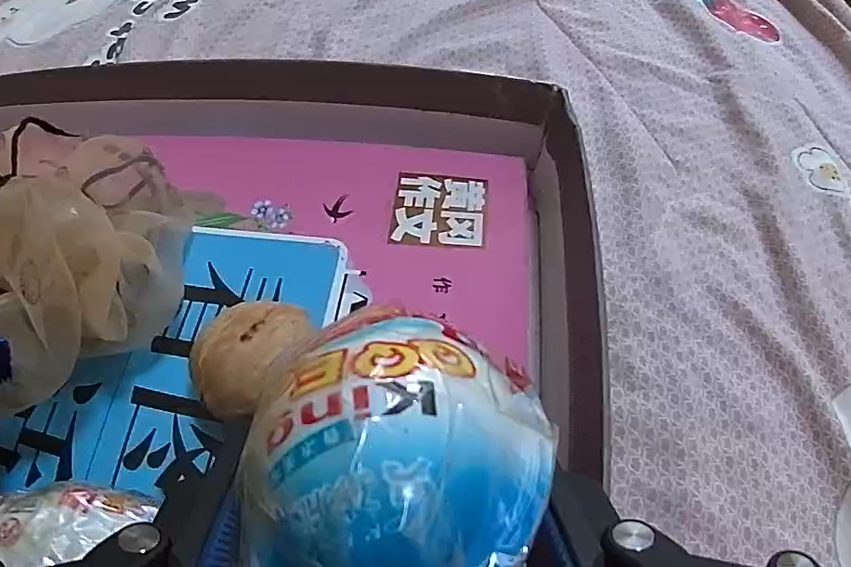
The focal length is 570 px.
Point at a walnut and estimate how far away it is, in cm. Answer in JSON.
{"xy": [245, 361], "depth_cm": 13.0}
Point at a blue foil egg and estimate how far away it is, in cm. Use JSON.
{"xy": [403, 477], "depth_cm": 6.8}
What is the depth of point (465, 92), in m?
0.196
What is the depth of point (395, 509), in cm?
6.6
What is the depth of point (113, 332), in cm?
13.5
